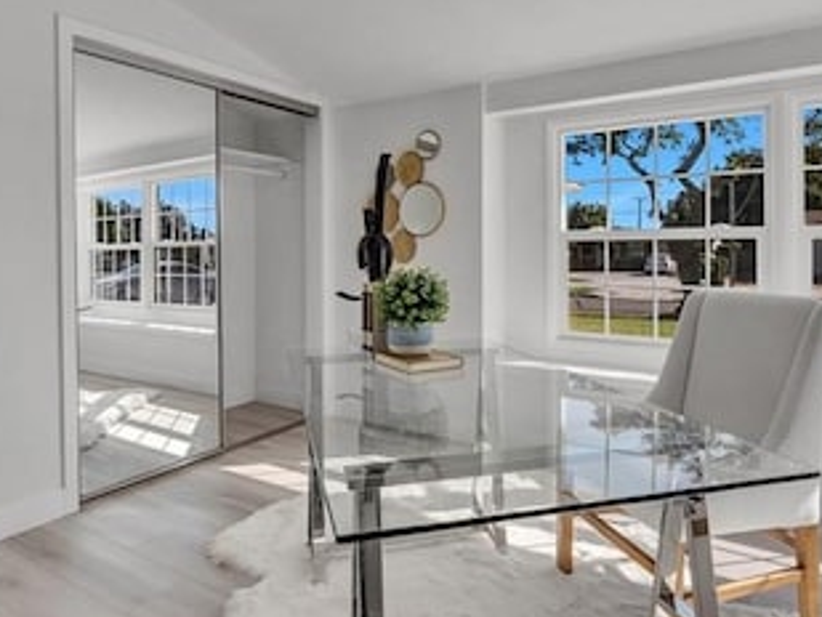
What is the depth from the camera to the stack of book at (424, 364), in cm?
224.6
